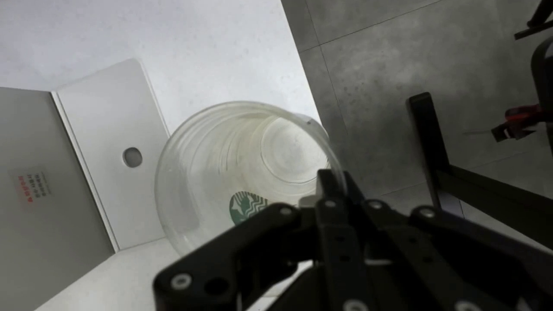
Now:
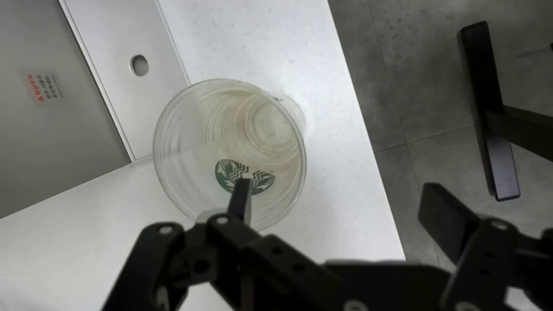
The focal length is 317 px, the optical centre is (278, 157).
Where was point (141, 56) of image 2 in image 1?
[134, 148]
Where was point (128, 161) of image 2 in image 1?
[112, 252]
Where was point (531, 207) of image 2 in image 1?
hidden
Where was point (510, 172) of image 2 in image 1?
hidden
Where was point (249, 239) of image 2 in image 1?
on the gripper
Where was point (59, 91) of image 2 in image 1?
[48, 188]
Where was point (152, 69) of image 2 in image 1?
[145, 161]
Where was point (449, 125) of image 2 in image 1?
[405, 182]
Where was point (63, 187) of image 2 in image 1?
[48, 295]
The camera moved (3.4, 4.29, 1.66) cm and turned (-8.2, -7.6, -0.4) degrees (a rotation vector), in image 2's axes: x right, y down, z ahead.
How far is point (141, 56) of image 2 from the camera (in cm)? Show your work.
Same point in image 1: (134, 148)
Lens distortion: small
Without the rotation = (134, 148) rotated by (8.2, 7.6, 0.4) degrees = (181, 103)
Disparity in y = 103 − 56 = 47 px
Pixels from centre = 103 − 157 = -54 px
Depth = (focal length × move down − pixels from centre × move ahead) ÷ disparity = (317 × 4.29 − (-54) × 1.66) ÷ 47 = (1359.93 − (-89.64)) ÷ 47 = 1449.57 ÷ 47 = 30.8 cm
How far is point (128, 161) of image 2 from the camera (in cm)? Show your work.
Same point in image 1: (112, 252)
Lens distortion: small
Without the rotation = (112, 252) rotated by (8.2, 7.6, 0.4) degrees = (166, 199)
Disparity in x = 166 − 128 = 38 px
Pixels from centre = 166 − 278 = -112 px
Depth = (focal length × move right − pixels from centre × move ahead) ÷ disparity = (317 × 3.4 − (-112) × 1.66) ÷ 38 = (1077.8 − (-185.92)) ÷ 38 = 1263.72 ÷ 38 = 33.3 cm
